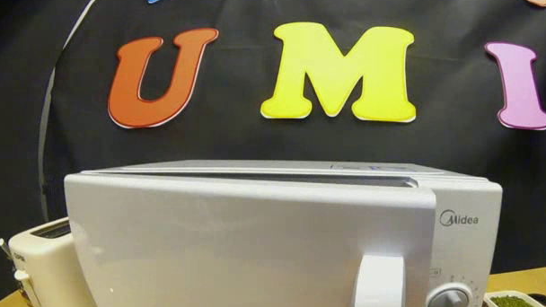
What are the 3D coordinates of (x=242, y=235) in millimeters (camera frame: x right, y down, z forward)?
(-16, 42, 128)

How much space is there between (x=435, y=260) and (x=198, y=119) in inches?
22.28

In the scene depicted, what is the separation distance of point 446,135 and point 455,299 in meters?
0.482

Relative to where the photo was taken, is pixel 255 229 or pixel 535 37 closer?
pixel 255 229

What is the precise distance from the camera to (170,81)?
64.0cm

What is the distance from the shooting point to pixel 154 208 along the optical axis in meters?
0.146

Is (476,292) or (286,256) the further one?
(476,292)

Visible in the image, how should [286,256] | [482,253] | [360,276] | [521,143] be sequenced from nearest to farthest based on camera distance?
1. [360,276]
2. [286,256]
3. [482,253]
4. [521,143]

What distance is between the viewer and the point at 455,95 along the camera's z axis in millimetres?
534

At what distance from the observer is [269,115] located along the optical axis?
1.988 ft

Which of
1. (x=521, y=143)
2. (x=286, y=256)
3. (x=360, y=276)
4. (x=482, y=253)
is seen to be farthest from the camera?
(x=521, y=143)

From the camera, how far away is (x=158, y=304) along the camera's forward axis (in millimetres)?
149

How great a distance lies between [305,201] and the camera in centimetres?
11.9

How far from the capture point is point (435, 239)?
159 mm

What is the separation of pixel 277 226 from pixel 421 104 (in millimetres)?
554

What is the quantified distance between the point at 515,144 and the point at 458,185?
0.531m

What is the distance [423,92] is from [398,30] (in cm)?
19.5

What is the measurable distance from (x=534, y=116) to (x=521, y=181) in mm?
202

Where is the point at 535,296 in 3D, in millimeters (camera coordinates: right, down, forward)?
(400, 258, 249)

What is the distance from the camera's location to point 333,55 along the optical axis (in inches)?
23.78

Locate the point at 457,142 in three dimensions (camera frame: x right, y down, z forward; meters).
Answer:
(0.390, -0.040, 0.520)

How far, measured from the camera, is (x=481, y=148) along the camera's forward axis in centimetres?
50.1

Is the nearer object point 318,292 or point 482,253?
point 318,292
